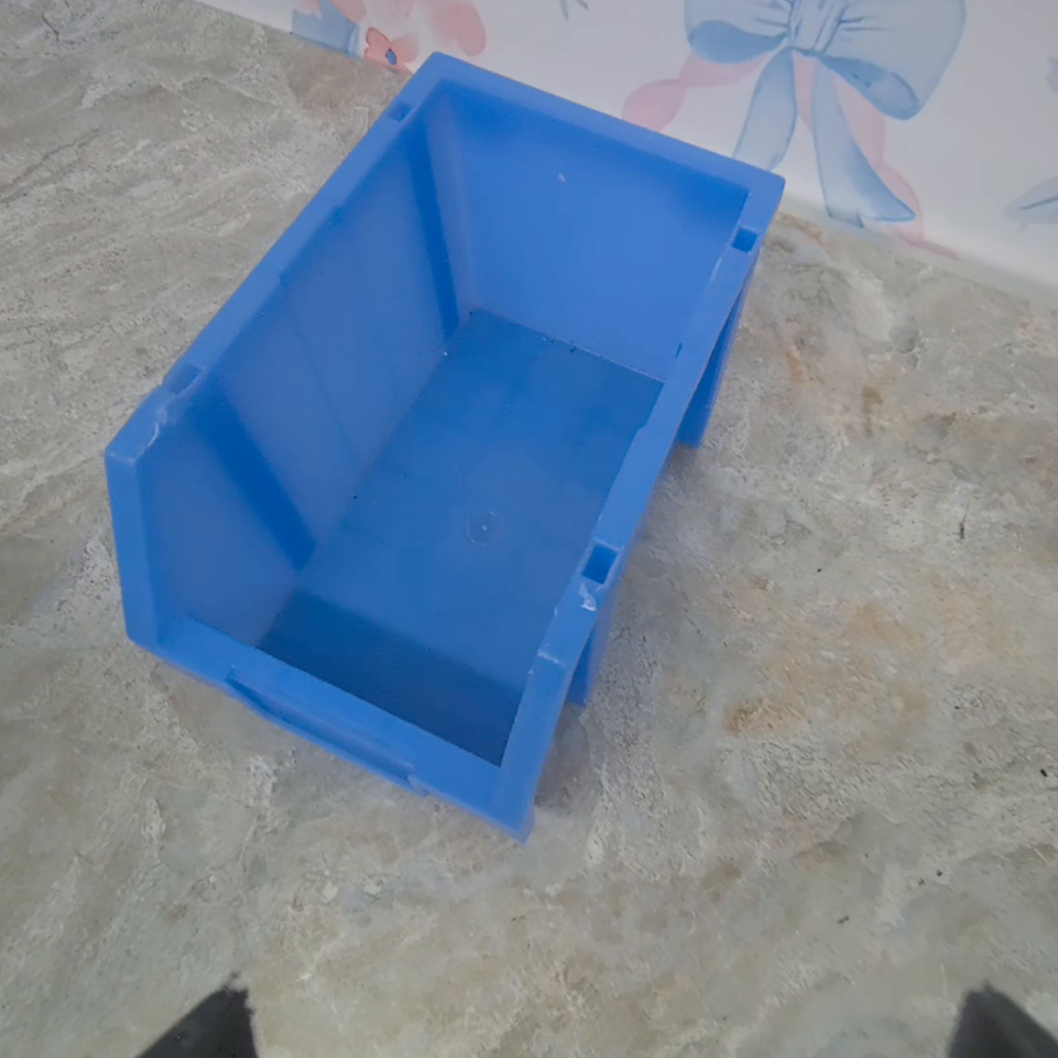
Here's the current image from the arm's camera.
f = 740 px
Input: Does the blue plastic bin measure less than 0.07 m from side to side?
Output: No
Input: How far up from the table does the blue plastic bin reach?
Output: I'd say 0.113 m.
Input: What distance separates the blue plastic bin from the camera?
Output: Roughly 0.344 m from the viewpoint.
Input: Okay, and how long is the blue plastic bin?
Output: Estimated 0.247 m.
